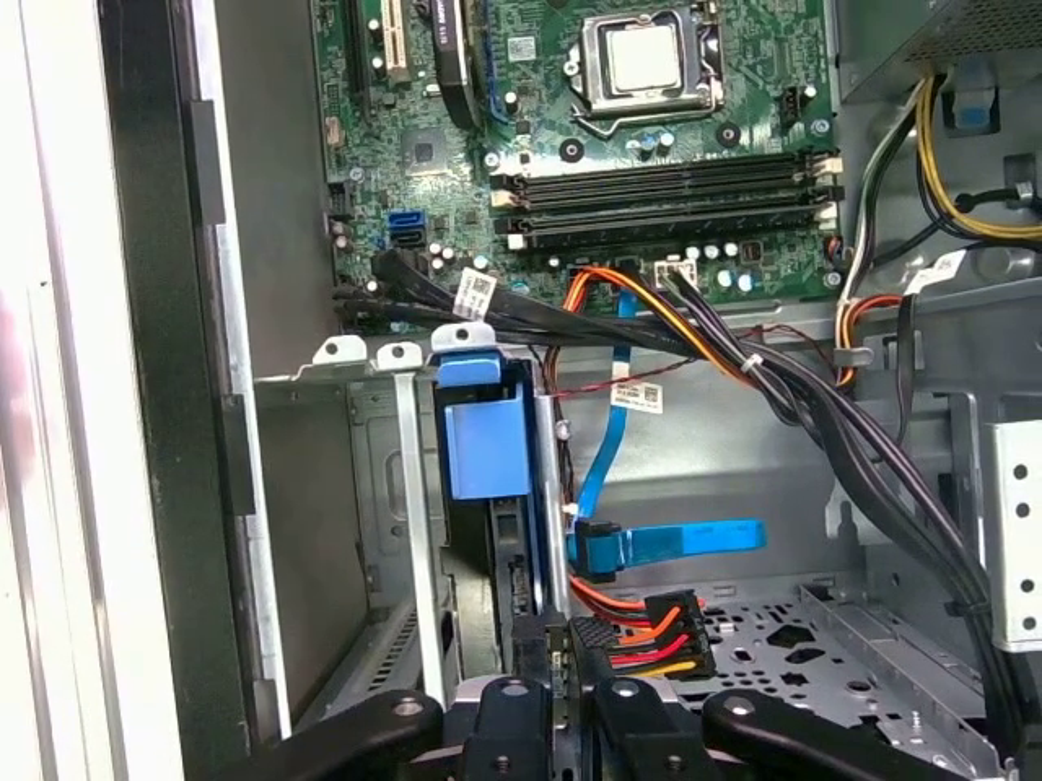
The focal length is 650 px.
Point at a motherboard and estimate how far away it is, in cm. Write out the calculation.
Position in the image: (526, 142)
Endpoints: (326, 152), (834, 152)
Span in pixels = 834 - 326 = 508 px
True span: about 24.3 cm
Distance from the camera = focal length * true span / span in pixels = 650 * 24.3 / 508 = 31.1 cm
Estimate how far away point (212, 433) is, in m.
0.163
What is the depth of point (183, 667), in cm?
16.5
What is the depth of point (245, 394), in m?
0.169
